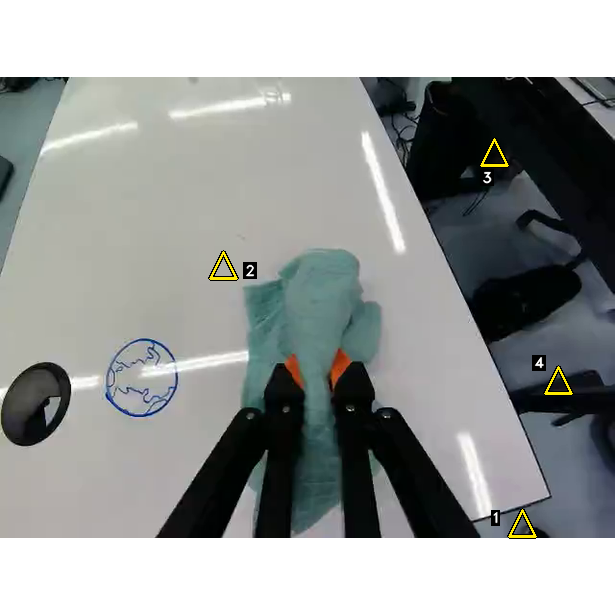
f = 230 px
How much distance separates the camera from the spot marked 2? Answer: 295 mm or so.
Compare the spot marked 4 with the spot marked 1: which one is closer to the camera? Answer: The spot marked 1 is closer.
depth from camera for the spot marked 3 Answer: Its depth is about 1211 mm.
